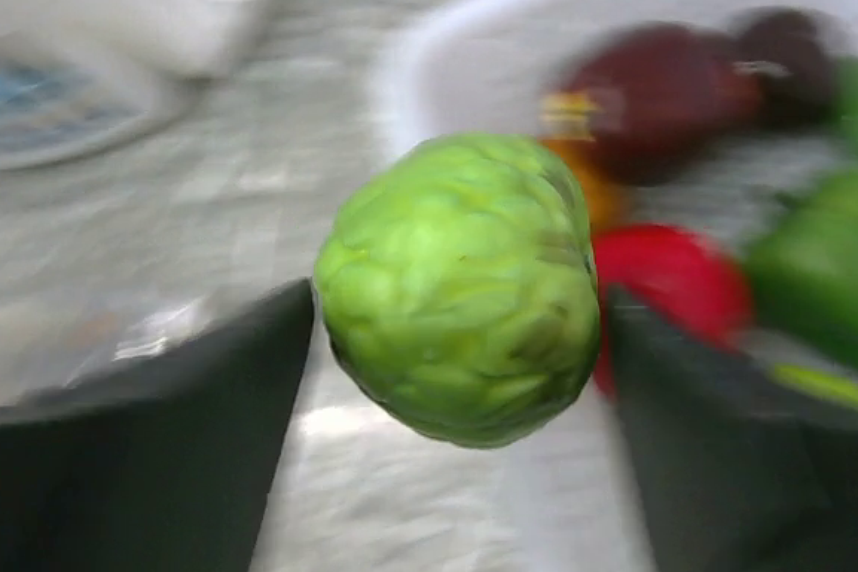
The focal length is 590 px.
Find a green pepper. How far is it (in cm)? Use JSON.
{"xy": [846, 272], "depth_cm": 21.3}
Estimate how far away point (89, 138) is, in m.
0.418
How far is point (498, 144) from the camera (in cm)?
13.3
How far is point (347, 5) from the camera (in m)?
0.439
